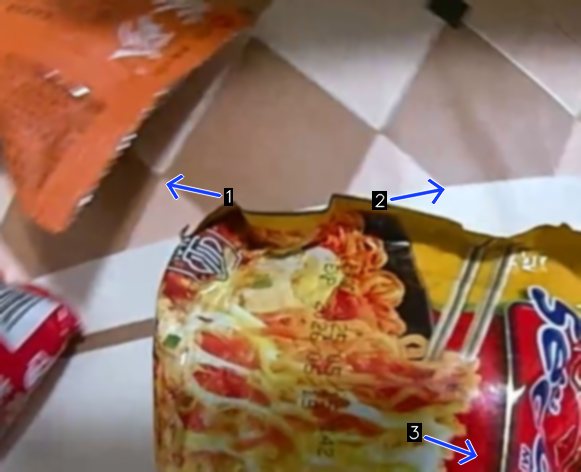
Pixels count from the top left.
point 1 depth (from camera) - 15.7 cm
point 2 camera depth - 14.8 cm
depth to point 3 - 7.6 cm
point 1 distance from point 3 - 12.2 cm
